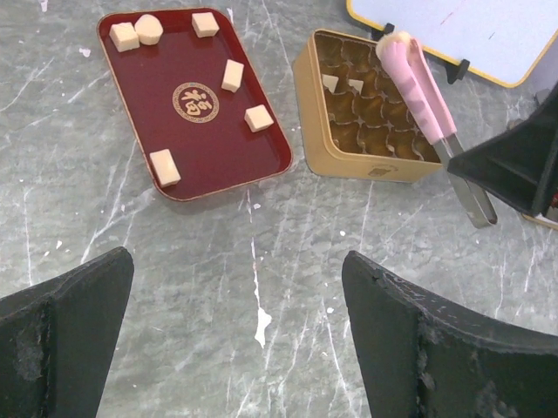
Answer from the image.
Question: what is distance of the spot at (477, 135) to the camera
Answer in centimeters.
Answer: ~63.7 cm

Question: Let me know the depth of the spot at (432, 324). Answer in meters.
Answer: ~0.080 m

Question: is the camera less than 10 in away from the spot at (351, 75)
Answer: no

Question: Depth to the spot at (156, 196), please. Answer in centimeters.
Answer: ~38.6 cm

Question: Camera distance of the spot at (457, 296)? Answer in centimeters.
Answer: ~50.4 cm

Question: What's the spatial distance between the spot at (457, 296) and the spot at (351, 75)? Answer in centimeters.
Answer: ~32.0 cm

